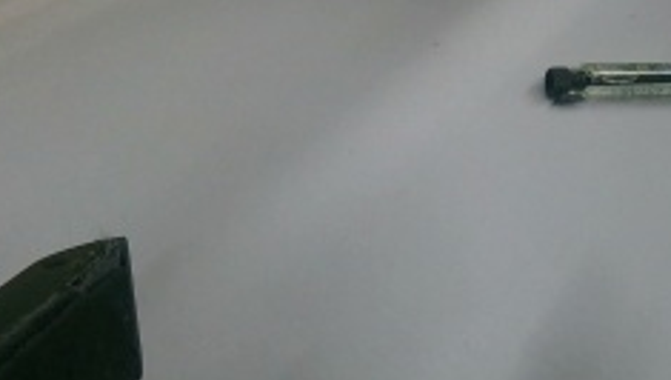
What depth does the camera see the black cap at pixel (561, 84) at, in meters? Approximately 0.174 m.
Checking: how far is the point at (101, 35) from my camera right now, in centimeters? 19.0 cm.
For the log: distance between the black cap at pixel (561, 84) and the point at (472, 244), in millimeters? My estimate is 58 mm.
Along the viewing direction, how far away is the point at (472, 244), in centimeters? Around 15.0 cm.
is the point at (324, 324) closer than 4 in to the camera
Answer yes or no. no
